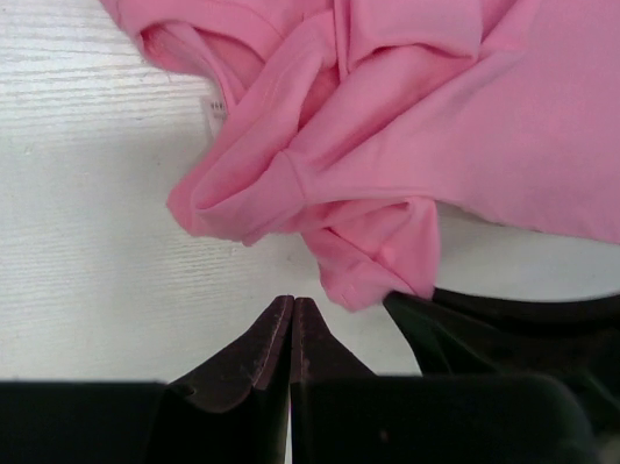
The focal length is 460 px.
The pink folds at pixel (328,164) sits 0.225 m from the camera.
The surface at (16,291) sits 0.261 m from the camera.
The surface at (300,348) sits 0.096 m from the camera.
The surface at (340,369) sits 0.084 m from the camera.
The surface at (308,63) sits 0.240 m from the camera.
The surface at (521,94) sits 0.328 m from the camera.
